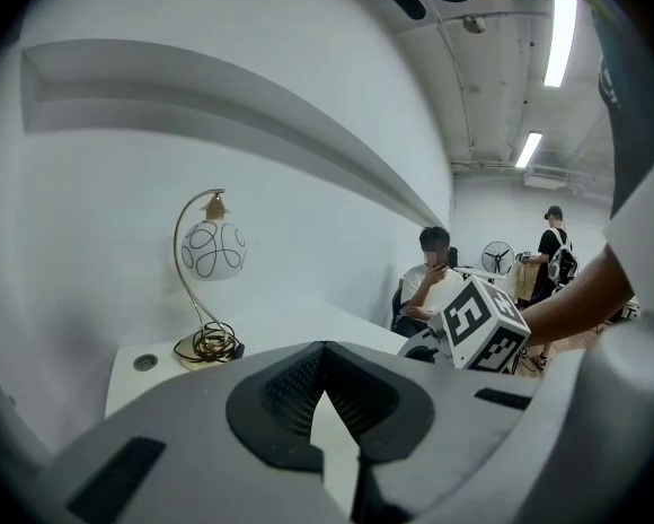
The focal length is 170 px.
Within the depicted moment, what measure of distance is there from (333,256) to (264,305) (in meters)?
0.399

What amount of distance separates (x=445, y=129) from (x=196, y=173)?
3.444 meters

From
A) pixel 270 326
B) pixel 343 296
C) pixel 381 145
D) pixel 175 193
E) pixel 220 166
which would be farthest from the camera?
pixel 343 296

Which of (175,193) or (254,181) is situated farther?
(254,181)

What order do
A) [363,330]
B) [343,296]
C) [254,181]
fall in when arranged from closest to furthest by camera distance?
[254,181] < [363,330] < [343,296]

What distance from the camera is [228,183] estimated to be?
0.439m

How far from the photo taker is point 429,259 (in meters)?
1.088

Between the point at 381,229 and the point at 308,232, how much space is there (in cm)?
67.3

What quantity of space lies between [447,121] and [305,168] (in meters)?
2.915

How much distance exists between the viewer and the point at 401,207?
55.53 inches

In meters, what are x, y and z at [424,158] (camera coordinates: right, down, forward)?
(0.900, -0.947, 1.306)

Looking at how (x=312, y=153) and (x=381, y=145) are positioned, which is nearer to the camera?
(x=312, y=153)

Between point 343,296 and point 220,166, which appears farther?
point 343,296

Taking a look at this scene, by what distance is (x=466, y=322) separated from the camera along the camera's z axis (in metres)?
0.139

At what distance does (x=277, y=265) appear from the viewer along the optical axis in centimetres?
62.1

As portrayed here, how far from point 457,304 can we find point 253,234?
1.811 ft

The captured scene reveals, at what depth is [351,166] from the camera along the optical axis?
82.7cm

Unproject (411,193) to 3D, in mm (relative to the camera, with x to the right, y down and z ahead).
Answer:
(670, -542, 1227)

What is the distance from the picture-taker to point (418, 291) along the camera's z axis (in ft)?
3.303

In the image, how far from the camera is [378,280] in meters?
1.269

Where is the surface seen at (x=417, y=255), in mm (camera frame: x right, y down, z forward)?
(1164, -78, 2043)

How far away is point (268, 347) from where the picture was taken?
44.7 centimetres

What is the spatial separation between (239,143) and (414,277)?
4.215 feet
